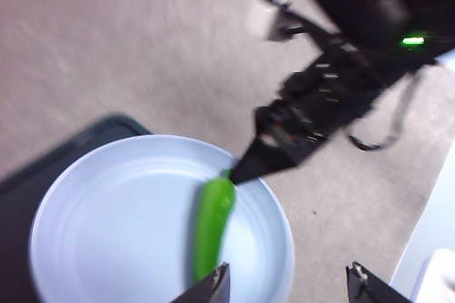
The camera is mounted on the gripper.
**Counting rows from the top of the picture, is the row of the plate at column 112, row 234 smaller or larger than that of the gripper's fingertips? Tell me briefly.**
The row number is smaller for the plate at column 112, row 234.

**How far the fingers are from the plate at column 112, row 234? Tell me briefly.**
Looks like 9.8 in.

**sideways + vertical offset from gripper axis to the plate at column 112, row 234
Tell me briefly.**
Shift 5.6 in to the left and 3.0 in down.

